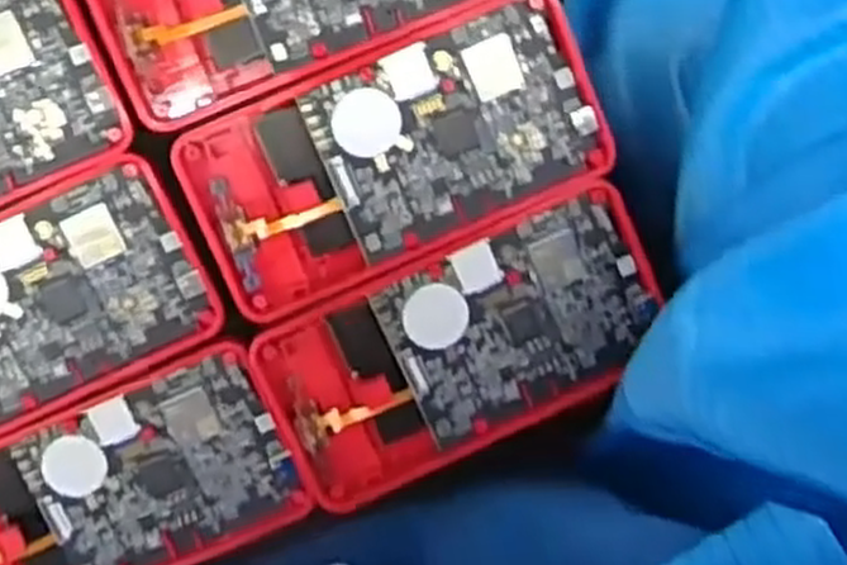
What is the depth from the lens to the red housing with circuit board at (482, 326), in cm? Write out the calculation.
Opposite edges: (291, 434), (650, 263)
Physical size across the view ≈ 12.1 cm
Size in the image = √((650 − 291)² + (434 − 263)²) = 398 px
Focal length ≈ 1000 px
Distance = focal length × physical size ÷ size in the image = 1000 × 12.1 ÷ 398 = 30.4 cm
